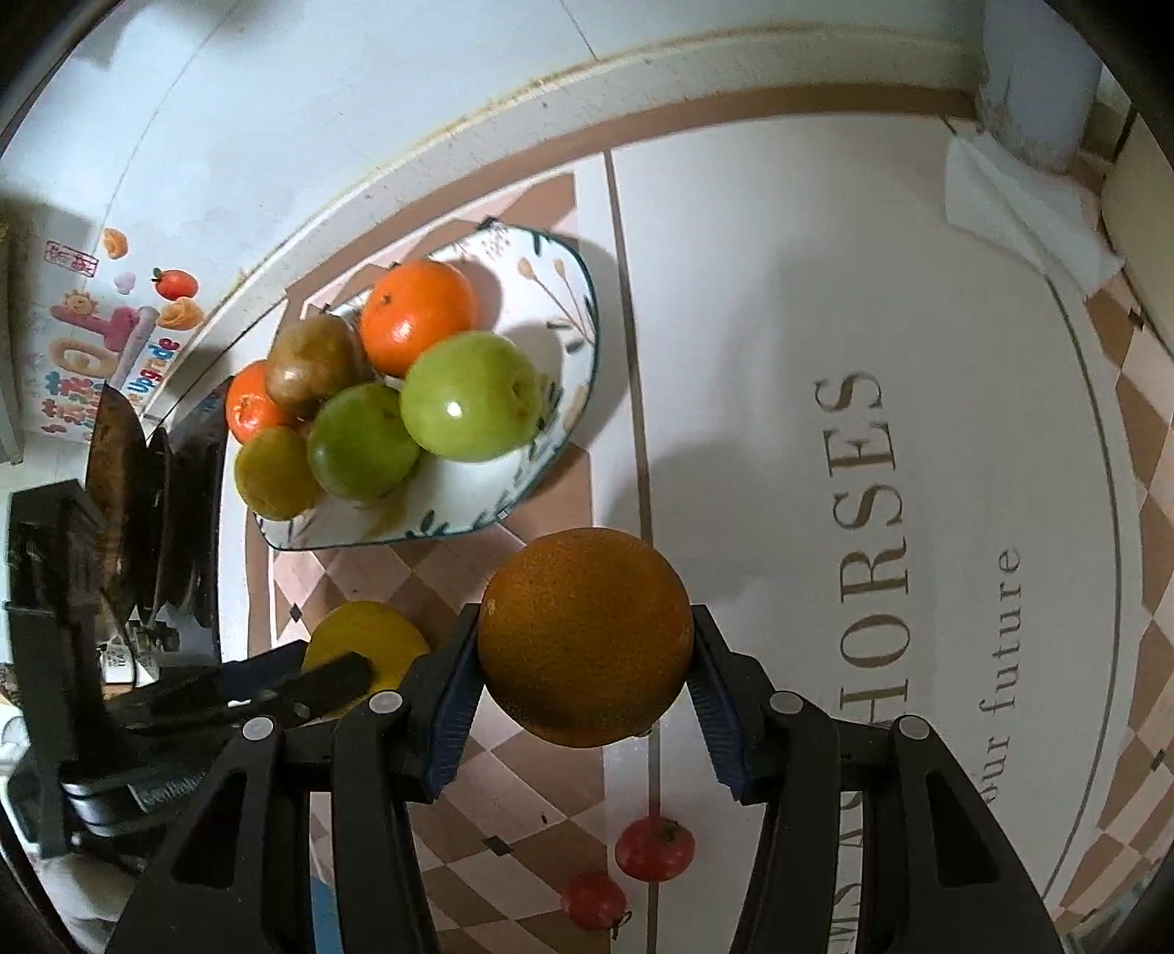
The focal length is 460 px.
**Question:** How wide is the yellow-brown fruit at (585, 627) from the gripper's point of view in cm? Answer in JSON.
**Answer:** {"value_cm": 4.9}

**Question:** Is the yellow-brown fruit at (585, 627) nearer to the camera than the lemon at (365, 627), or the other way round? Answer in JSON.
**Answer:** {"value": "yellow-brown fruit"}

